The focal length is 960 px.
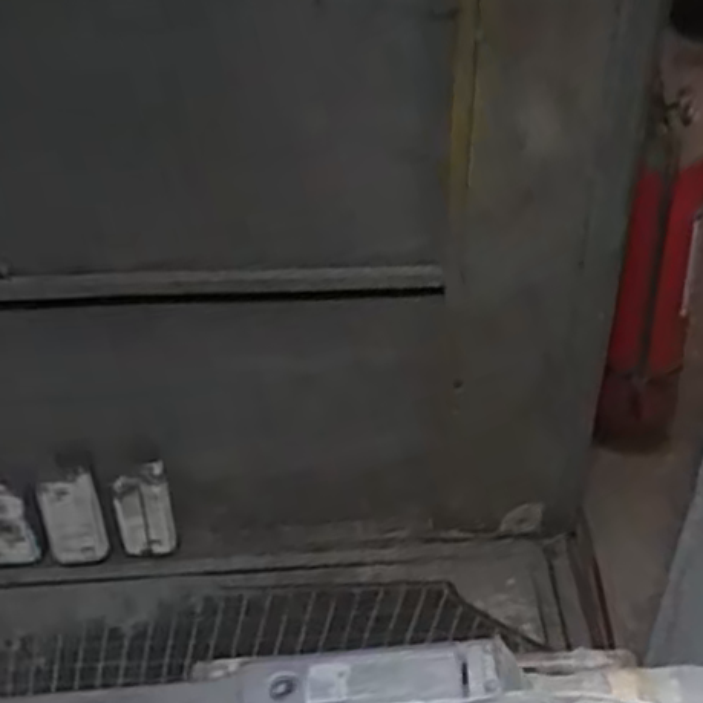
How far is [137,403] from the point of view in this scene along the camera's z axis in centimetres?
151.5

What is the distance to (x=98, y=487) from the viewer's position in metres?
1.497

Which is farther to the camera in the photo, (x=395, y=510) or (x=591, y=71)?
(x=395, y=510)

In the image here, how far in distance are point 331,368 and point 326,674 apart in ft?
3.079

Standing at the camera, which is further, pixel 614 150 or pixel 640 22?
pixel 614 150

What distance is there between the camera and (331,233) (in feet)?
4.305

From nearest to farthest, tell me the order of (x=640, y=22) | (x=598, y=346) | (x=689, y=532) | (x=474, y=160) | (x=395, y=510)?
(x=689, y=532) → (x=640, y=22) → (x=474, y=160) → (x=598, y=346) → (x=395, y=510)

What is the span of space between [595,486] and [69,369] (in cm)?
104.1

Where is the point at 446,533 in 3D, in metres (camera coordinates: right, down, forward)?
(0.165, 0.317, 1.643)

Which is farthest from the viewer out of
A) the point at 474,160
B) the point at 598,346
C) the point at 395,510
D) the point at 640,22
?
the point at 395,510

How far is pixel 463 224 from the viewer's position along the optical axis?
4.392ft

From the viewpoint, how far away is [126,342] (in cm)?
145.0

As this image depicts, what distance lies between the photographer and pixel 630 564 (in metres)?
2.069

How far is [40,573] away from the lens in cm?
158.5

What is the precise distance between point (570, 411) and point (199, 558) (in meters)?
0.661

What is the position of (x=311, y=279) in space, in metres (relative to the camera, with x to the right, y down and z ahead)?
(-0.054, -0.100, 1.394)

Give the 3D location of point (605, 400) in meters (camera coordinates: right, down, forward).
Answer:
(0.423, 0.080, 1.559)

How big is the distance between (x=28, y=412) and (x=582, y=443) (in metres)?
0.882

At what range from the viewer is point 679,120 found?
132.7cm

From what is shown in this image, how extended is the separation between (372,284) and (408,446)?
13.00 inches

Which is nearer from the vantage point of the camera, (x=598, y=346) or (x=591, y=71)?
(x=591, y=71)

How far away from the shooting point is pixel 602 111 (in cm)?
122.2

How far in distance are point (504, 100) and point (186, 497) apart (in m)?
0.832
